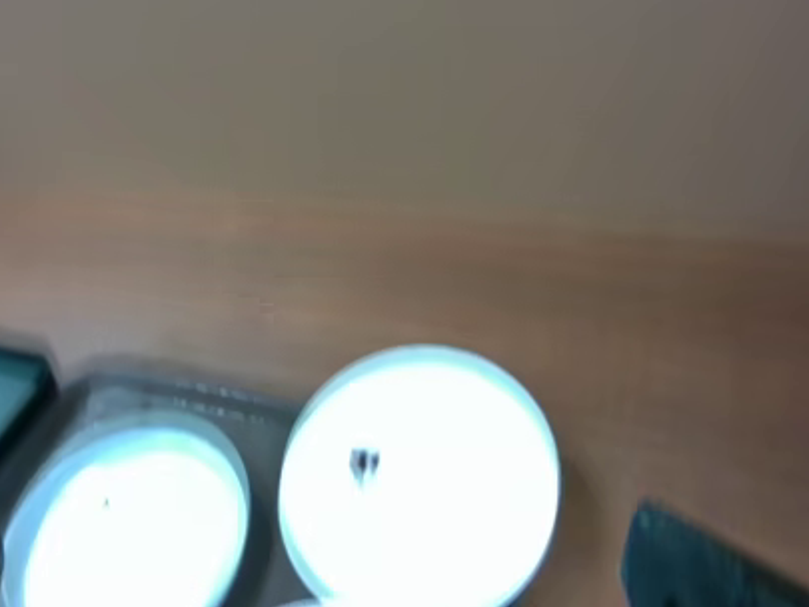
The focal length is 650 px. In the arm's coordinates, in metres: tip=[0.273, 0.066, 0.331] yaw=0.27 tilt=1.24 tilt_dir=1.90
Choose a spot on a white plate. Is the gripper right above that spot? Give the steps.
White plate: pixel (418, 536)
Where the gripper would land: below the picture
Gap right in the picture: about 0.016 m
Gap up in the picture: about 0.158 m
Picture right, in the arm's axes = (cos(yaw), sin(yaw)) = (cos(0.27), sin(0.27)) = (0.964, 0.267)
Picture up, in the arm's axes = (-sin(yaw), cos(yaw)) = (-0.267, 0.964)
Move = gap right * picture right + gap up * picture up = 0.016 * (0.964, 0.267) + 0.158 * (-0.267, 0.964) = (-0.027, 0.157) m
New position = tip + move = (0.273, 0.066) + (-0.027, 0.157) = (0.246, 0.223) m
Length of the move = sqrt((-0.027)^2 + 0.157^2) = 0.159 m
Lined up (within 0.02 m)? 0.159 >= 0.02, so no
